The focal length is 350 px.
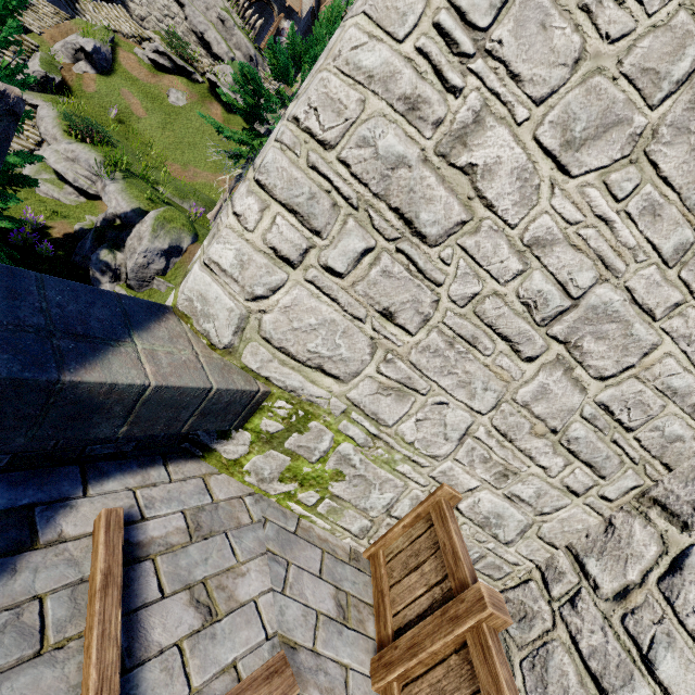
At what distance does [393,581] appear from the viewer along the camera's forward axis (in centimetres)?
329

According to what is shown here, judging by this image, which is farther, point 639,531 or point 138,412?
point 639,531

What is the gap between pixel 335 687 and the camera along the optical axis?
2.52 metres

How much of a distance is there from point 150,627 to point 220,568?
0.57 m

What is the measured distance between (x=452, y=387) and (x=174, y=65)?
28.5 m

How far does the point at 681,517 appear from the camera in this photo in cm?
310

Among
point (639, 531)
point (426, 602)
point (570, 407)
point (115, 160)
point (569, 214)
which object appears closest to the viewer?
point (569, 214)

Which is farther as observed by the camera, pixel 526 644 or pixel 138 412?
pixel 526 644

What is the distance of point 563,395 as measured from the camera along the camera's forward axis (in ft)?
9.91

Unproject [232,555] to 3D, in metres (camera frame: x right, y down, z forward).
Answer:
(-0.90, 1.64, 2.74)

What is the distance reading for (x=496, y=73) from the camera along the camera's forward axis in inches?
84.5

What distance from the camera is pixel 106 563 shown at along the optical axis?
207 cm

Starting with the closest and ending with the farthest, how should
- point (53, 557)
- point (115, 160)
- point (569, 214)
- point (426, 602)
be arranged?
point (53, 557) → point (569, 214) → point (426, 602) → point (115, 160)

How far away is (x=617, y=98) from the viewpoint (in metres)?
2.20

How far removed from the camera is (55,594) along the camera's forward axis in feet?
6.30

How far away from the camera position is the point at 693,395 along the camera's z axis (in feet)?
9.96

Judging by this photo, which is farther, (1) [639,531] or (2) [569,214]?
(1) [639,531]

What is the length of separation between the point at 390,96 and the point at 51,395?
259cm

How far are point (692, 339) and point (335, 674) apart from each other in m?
3.85

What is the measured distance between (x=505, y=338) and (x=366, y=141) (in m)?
1.80

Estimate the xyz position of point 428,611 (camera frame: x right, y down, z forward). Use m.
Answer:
(0.65, 2.13, 2.80)

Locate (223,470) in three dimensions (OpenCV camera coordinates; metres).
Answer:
(-1.18, 1.17, 3.30)

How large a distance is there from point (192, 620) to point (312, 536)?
4.46 ft
